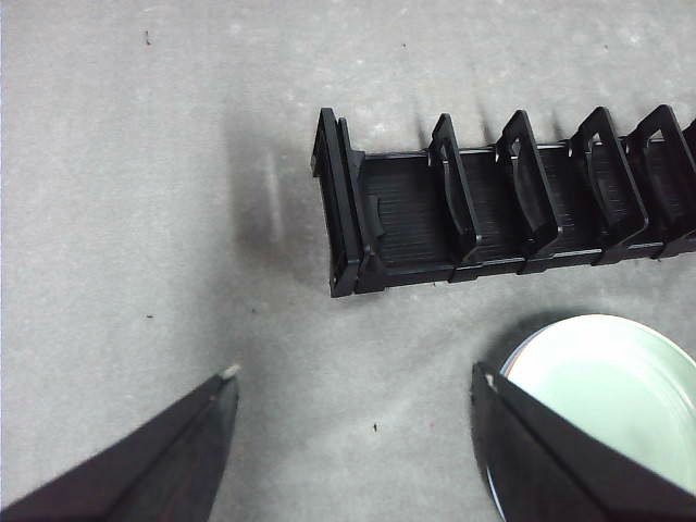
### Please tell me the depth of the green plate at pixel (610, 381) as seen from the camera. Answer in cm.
40.4 centimeters.

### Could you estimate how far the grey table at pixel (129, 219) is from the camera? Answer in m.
0.384 meters.

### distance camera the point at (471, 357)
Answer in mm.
392 millimeters.

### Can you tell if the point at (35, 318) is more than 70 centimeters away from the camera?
No.

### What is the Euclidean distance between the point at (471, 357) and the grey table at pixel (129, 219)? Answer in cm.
28.8 centimeters.

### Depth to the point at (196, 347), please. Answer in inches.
14.2 inches.

